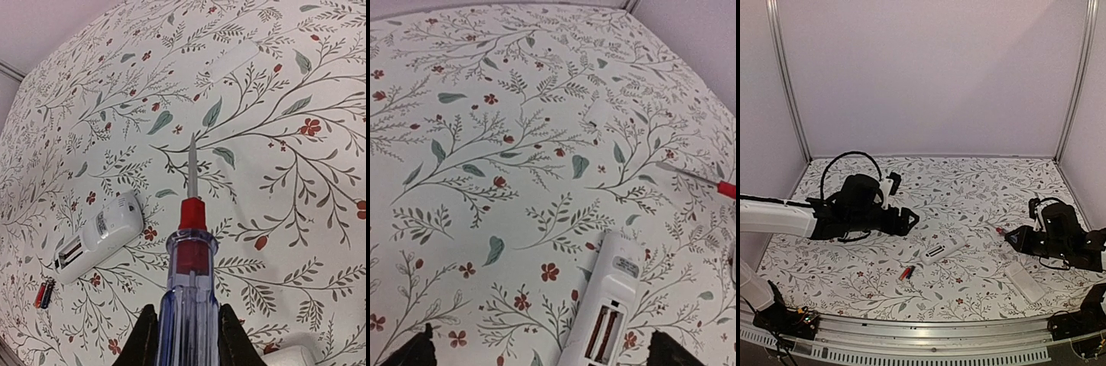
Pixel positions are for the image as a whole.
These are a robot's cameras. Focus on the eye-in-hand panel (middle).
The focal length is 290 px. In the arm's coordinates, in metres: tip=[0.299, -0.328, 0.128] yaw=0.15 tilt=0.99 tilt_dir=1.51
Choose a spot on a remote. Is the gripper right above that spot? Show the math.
Remote: at (602, 318)
Going straight down, the gripper lands at: (490, 350)
Offset right in the image: about 0.084 m
Offset up in the image: about 0.026 m
Image right, in the arm's axes = (cos(yaw), sin(yaw)) = (cos(0.15), sin(0.15)) = (0.989, 0.149)
Image up, in the arm's axes = (-sin(yaw), cos(yaw)) = (-0.149, 0.989)
Move = offset right * image right + offset up * image up = 0.084 * (0.989, 0.149) + 0.026 * (-0.149, 0.989) = (0.079, 0.038) m
Target = tip + move = (0.299, -0.328) + (0.079, 0.038) = (0.378, -0.290) m
Distance to move = sqrt(0.079^2 + 0.038^2) = 0.088 m
Lined up (within 0.02 m)? 0.088 >= 0.02, so no
